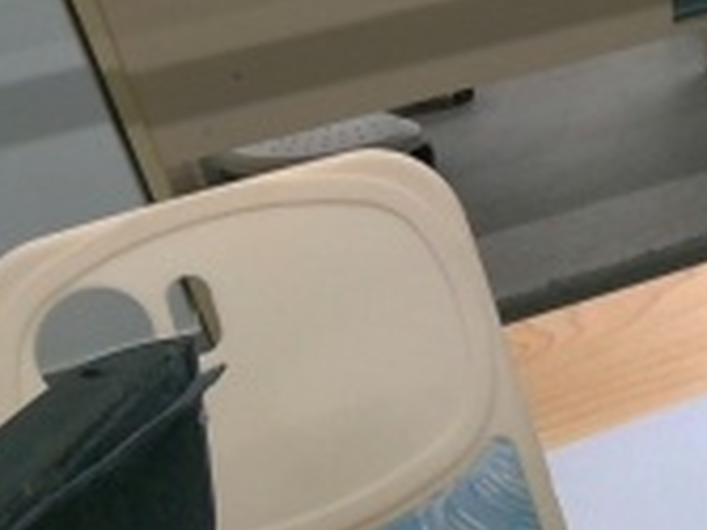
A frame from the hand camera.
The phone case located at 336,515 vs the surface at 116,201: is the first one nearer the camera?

Yes.

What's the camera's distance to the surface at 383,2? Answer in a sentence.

In this image, the depth of the surface at 383,2 is roughly 129.3 cm.

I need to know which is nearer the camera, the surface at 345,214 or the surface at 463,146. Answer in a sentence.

In the depth comparison of the surface at 345,214 and the surface at 463,146, the closer one is the surface at 345,214.

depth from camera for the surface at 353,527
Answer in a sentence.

The surface at 353,527 has a depth from the camera of 14.6 cm.

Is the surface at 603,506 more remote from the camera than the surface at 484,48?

No.

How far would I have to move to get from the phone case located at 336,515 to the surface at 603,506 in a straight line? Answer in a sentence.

A straight line from the phone case located at 336,515 to the surface at 603,506 would be 14.3 cm long.

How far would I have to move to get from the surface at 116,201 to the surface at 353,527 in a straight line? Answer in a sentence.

Measured point to point, the surface at 116,201 and the surface at 353,527 are 122.5 cm apart.

